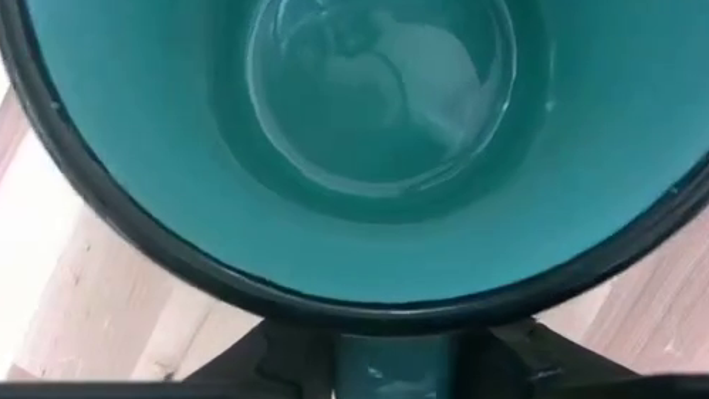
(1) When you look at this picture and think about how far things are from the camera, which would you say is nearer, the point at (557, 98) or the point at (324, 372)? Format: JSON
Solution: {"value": "point at (324, 372)"}
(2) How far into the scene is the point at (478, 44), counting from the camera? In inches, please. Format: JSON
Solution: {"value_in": 5.2}
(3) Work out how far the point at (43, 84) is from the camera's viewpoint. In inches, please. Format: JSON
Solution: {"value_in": 2.5}
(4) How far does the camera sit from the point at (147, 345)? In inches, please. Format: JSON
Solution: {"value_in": 6.4}
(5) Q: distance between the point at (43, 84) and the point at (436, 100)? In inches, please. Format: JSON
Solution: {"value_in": 3.9}
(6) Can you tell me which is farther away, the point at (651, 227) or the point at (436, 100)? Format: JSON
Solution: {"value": "point at (436, 100)"}
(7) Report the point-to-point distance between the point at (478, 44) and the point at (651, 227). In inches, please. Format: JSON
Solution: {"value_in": 3.3}
